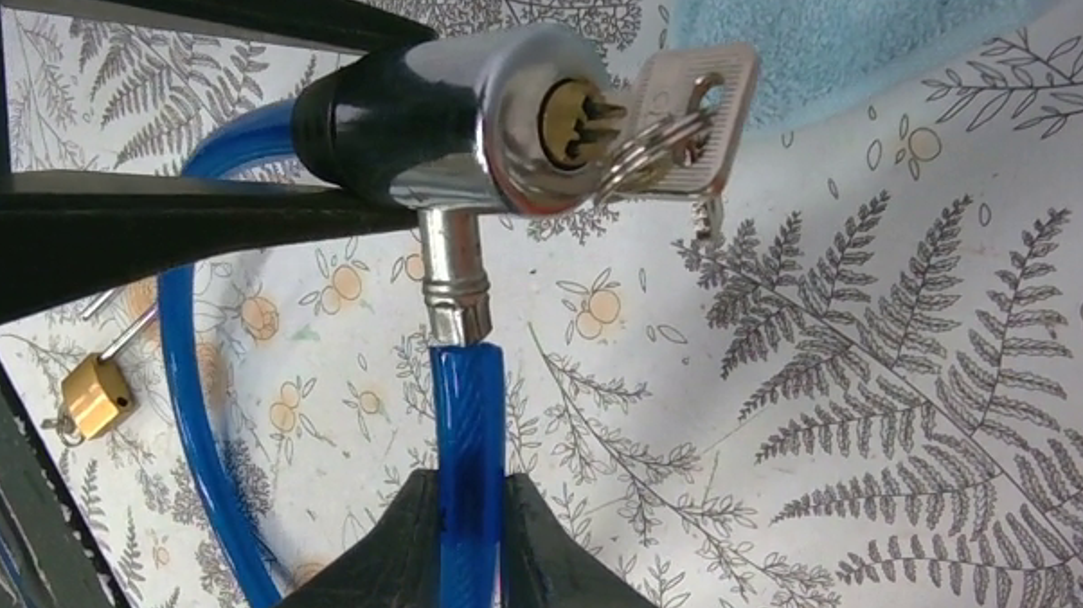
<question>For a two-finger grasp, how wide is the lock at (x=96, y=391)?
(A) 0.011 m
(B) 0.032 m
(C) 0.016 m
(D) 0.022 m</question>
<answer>B</answer>
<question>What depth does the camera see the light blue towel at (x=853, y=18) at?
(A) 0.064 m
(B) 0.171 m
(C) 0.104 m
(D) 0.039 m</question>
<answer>B</answer>
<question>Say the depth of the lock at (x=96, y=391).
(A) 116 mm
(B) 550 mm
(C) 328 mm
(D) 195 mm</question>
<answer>C</answer>
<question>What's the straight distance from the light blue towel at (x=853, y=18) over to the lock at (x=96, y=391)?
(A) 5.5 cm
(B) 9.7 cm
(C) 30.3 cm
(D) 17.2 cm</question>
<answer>C</answer>
